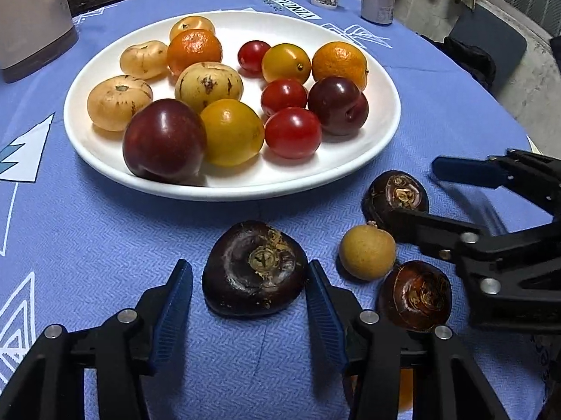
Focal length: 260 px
toward the white plate at (268, 175), the camera-relative depth direction for the dark brown fruit at (416, 291): farther
the depth move for the white plate at (268, 175) to reach the dark purple round fruit at (166, 142), relative to the camera, is closer
Sliding the big dark chestnut-like fruit at (254, 273) over to the dark purple round fruit at (166, 142) would move it in the image in this vertical direction: up.
For the white plate at (268, 175) versus the big dark chestnut-like fruit at (254, 273) in the camera frame, the vertical direction is up.
The horizontal direction the dark brown fruit at (416, 291) must move in the image to reach the white plate at (268, 175) is left.
Left/right direction to push the big dark chestnut-like fruit at (254, 273) to the dark brown fruit at (416, 291): right.
To reach the dark purple round fruit at (166, 142), the dark brown fruit at (416, 291) would have to move horizontally in the image, toward the left.
